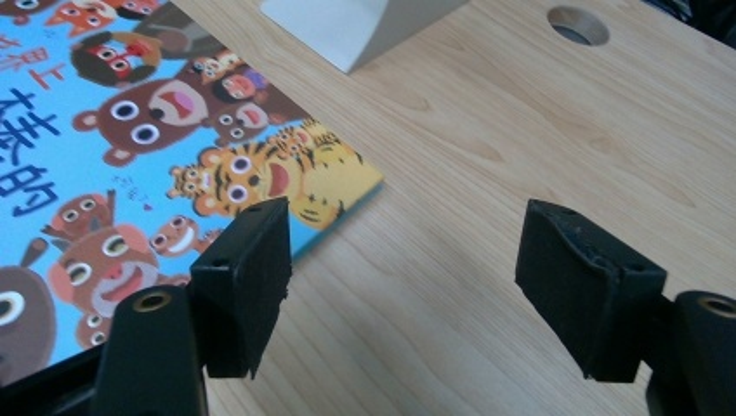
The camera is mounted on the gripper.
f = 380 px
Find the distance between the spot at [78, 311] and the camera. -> Roughly 13.0 cm.
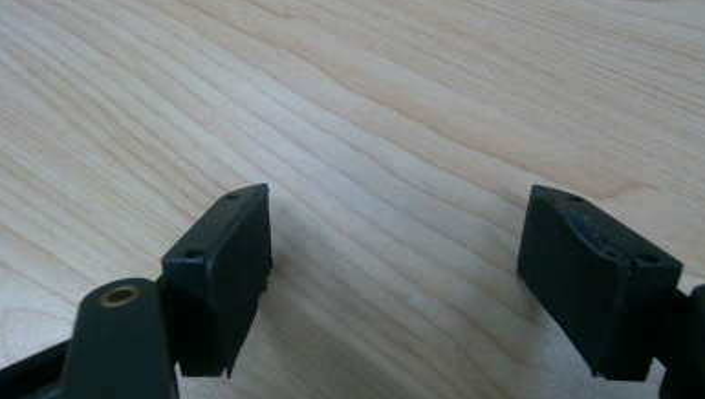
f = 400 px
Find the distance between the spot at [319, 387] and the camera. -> Roughly 9.3 cm.
